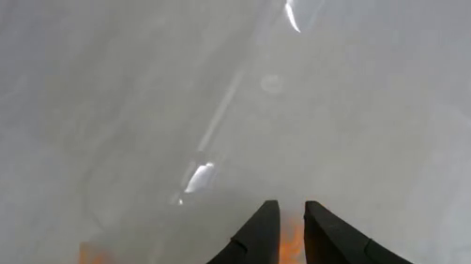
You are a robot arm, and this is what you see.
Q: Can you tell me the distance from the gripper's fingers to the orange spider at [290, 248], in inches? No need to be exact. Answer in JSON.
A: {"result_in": 1}
